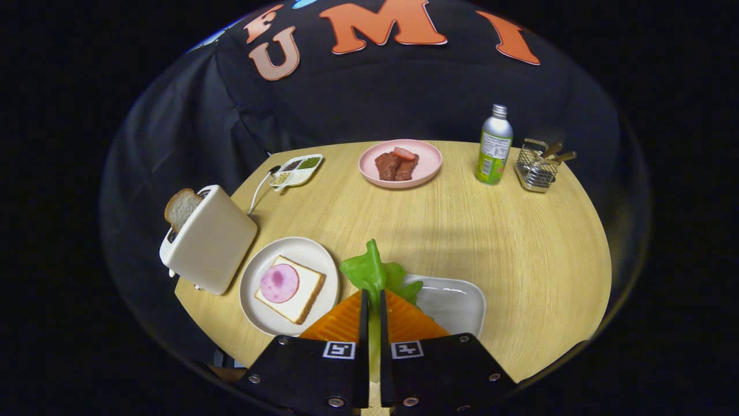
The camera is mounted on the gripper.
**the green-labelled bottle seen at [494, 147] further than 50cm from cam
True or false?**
False.

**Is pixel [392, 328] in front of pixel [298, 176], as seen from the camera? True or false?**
True.

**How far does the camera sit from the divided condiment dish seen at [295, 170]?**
52.8cm.

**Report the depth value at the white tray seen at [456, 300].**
21.3cm.

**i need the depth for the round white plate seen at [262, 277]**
27.1cm.

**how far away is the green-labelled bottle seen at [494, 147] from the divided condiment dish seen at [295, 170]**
52.2cm.

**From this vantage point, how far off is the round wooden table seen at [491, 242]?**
26.0cm.

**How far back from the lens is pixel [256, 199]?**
50.9cm.

